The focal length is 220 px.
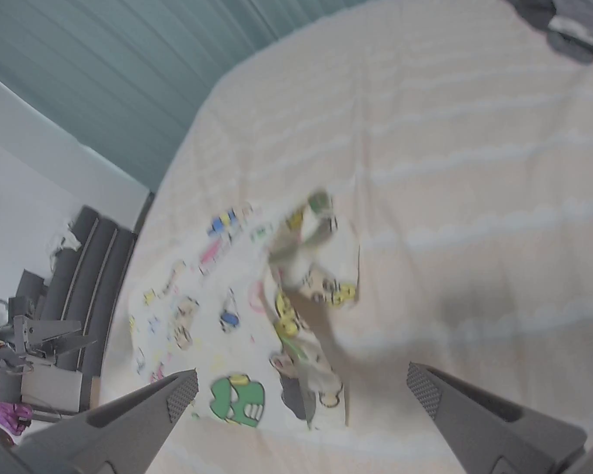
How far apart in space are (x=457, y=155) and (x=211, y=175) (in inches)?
16.08

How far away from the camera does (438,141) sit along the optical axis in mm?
206

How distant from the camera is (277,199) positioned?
28.4 cm

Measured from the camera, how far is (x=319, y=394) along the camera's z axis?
12.9 cm

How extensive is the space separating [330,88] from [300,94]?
7.4 cm

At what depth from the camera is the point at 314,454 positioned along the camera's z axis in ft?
0.403

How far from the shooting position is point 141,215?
1801mm

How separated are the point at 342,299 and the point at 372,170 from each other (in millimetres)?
140

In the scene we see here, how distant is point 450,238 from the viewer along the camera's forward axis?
151mm

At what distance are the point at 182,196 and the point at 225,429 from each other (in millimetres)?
451

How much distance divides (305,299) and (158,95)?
172.2cm

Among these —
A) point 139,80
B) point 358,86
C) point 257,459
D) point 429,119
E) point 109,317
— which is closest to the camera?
point 257,459

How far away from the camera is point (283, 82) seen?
0.511m

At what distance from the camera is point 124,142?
1.460m

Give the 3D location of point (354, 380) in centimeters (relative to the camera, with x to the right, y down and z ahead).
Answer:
(4.1, 9.9, 13.5)

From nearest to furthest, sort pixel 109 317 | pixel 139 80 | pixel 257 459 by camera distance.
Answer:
1. pixel 257 459
2. pixel 139 80
3. pixel 109 317

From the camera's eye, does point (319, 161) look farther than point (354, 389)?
Yes

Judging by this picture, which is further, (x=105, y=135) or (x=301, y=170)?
(x=105, y=135)

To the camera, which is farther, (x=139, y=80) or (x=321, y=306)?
(x=139, y=80)

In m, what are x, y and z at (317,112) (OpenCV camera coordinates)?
(0.034, -0.205, 0.347)

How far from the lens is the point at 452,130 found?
203mm

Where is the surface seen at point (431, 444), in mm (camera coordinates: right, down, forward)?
(86, 128, 92)

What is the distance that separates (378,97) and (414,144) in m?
0.124
